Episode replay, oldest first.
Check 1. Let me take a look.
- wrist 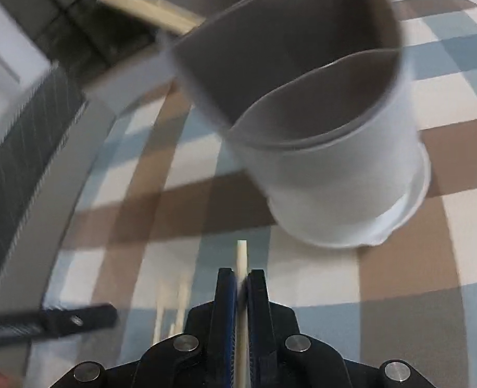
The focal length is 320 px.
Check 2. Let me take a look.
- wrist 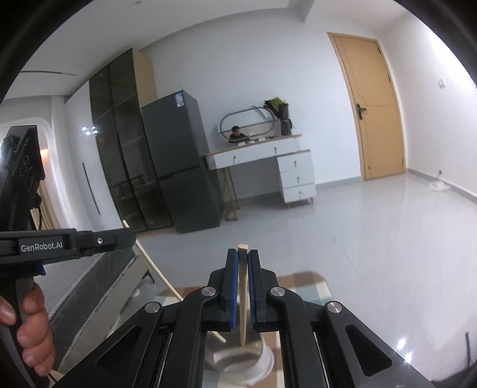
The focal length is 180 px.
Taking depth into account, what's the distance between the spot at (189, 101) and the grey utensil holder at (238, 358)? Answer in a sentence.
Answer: The spot at (189, 101) and the grey utensil holder at (238, 358) sit about 191.3 cm from each other.
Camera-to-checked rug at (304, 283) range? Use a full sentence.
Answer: The camera's distance to the checked rug at (304, 283) comes out to 49.9 cm.
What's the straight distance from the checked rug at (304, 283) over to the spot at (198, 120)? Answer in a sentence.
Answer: Going straight from the checked rug at (304, 283) to the spot at (198, 120) covers 187.1 cm.
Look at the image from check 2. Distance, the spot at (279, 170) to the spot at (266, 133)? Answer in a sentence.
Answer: The spot at (279, 170) and the spot at (266, 133) are 56.1 cm apart.
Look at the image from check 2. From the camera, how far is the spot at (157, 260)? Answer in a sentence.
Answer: Looking through the camera, the spot at (157, 260) is about 148.4 cm away.
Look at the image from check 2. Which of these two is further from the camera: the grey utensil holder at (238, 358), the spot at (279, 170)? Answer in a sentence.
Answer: Of the pair the grey utensil holder at (238, 358) and the spot at (279, 170), the one farther out is the spot at (279, 170).
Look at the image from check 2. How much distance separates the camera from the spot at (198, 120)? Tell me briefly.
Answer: The spot at (198, 120) is at a depth of 179.9 cm.
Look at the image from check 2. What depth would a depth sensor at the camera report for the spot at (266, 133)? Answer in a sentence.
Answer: From the lens, the spot at (266, 133) is about 195.7 cm away.
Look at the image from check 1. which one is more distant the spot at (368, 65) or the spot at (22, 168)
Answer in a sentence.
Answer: Of the spot at (368, 65) and the spot at (22, 168), the one with the larger depth is the spot at (22, 168).
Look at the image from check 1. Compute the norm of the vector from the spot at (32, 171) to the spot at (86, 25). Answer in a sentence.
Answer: A string stretched from the spot at (32, 171) to the spot at (86, 25) would measure 132.5 cm.
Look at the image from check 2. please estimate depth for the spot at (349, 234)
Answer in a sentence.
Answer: The photo places the spot at (349, 234) at a depth of 119.6 cm.
